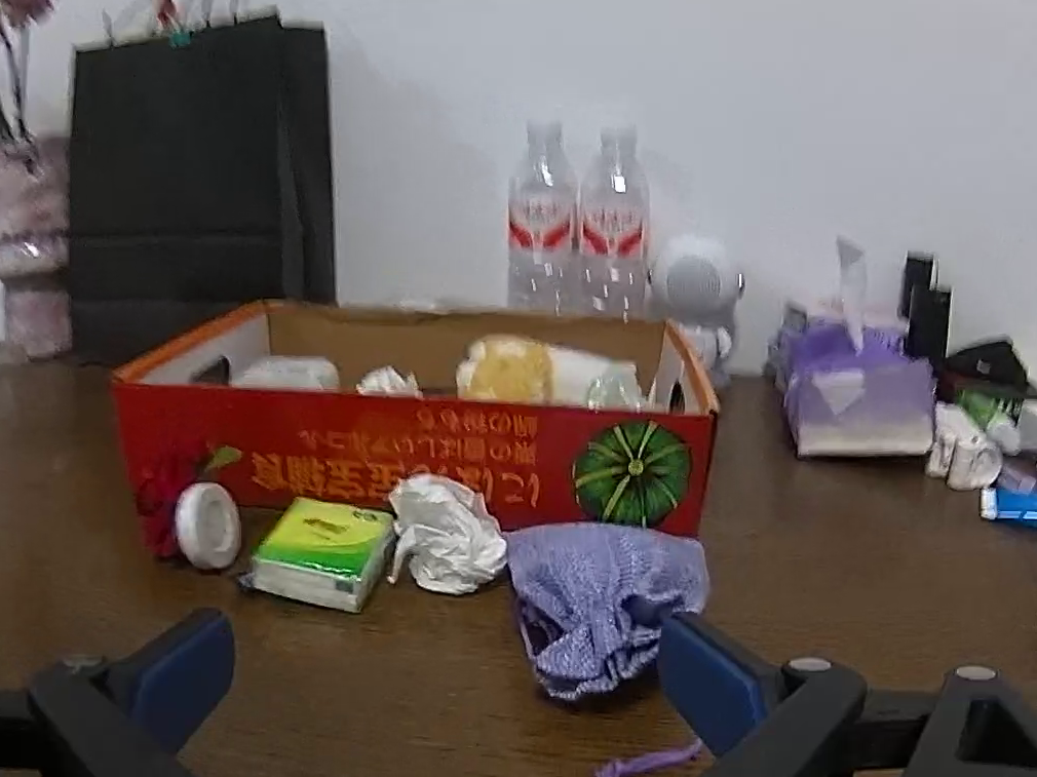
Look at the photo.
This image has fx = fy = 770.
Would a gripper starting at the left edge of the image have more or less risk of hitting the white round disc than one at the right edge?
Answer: more
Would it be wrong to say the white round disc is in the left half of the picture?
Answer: no
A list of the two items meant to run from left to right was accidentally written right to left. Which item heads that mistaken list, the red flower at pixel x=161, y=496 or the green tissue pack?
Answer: the green tissue pack
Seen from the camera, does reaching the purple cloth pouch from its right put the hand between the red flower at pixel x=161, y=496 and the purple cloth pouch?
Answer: no
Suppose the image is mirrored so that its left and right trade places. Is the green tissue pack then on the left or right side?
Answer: right
